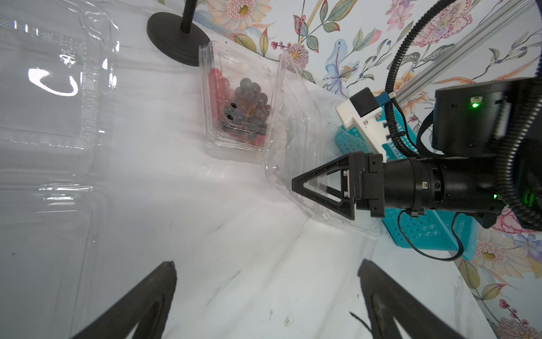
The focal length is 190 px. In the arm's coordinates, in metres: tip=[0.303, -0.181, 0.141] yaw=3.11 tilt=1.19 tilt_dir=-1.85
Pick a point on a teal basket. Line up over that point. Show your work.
Teal basket: pixel (428, 230)
Spot straight below the gripper: (198, 295)
Error right in the picture ≈ 0.359 m
Error up in the picture ≈ 0.100 m
Picture right, in the arm's axes = (cos(yaw), sin(yaw)) = (cos(3.11), sin(3.11)) = (-1.000, 0.032)
Picture up, in the arm's axes = (-sin(yaw), cos(yaw)) = (-0.032, -1.000)
Move = error right * picture right + error up * picture up = 0.359 * (-1.000, 0.032) + 0.100 * (-0.032, -1.000) = (-0.362, -0.089) m
Target = tip + move = (0.303, -0.181) + (-0.362, -0.089) = (-0.059, -0.270) m
Length of the move = sqrt((-0.362)^2 + (-0.089)^2) = 0.373 m
Already lined up (within 0.02 m)? 0.373 >= 0.02, so no
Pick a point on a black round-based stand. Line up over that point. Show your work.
Black round-based stand: pixel (177, 37)
Spot straight below the gripper: (198, 295)
Error right in the picture ≈ -0.117 m
Error up in the picture ≈ 0.340 m
Picture right, in the arm's axes = (cos(yaw), sin(yaw)) = (cos(3.11), sin(3.11)) = (-1.000, 0.032)
Picture up, in the arm's axes = (-sin(yaw), cos(yaw)) = (-0.032, -1.000)
Move = error right * picture right + error up * picture up = -0.117 * (-1.000, 0.032) + 0.340 * (-0.032, -1.000) = (0.106, -0.344) m
Target = tip + move = (0.303, -0.181) + (0.106, -0.344) = (0.409, -0.525) m
Length of the move = sqrt(0.106^2 + (-0.344)^2) = 0.360 m
Already lined up (within 0.02 m)? 0.360 >= 0.02, so no
